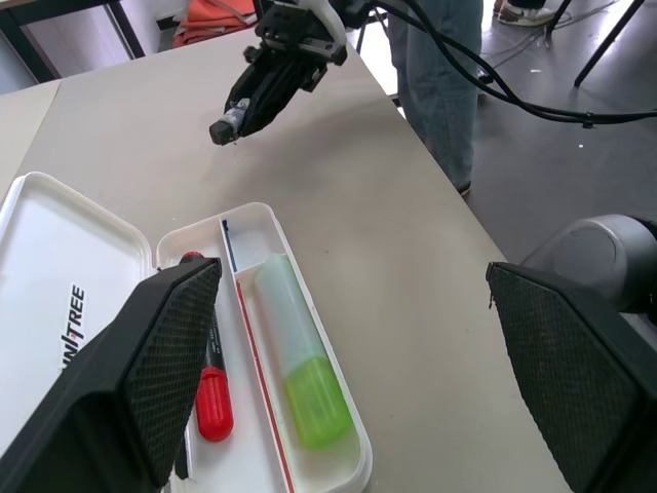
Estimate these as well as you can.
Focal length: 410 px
is the green marker @ (303, 368) over 0.01 m wide Answer: Yes.
At what distance from the camera does the red marker @ (210, 382) appear? Give it in meters. No need to be exact. Answer: 0.21
